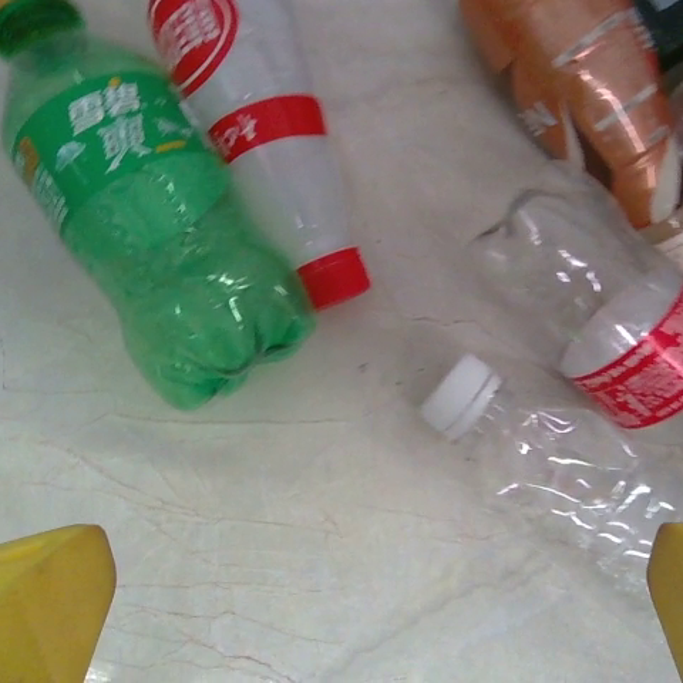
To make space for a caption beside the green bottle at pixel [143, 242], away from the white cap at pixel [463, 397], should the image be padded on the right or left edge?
left

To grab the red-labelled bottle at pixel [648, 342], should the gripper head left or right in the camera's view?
right

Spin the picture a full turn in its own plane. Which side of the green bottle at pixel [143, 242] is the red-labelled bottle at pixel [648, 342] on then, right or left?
right

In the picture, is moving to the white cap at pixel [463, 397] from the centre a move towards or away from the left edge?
away from

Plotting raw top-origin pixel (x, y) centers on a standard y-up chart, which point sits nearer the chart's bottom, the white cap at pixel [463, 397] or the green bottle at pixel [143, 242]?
the green bottle

